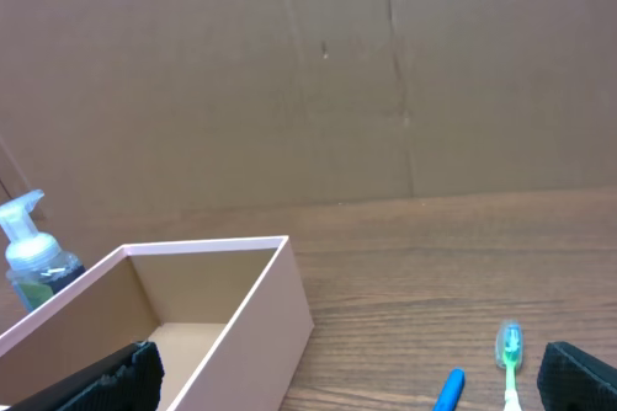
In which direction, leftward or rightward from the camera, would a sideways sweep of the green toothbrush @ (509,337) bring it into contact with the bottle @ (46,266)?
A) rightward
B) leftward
B
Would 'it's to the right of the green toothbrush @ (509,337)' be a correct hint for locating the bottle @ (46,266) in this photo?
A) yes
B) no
B
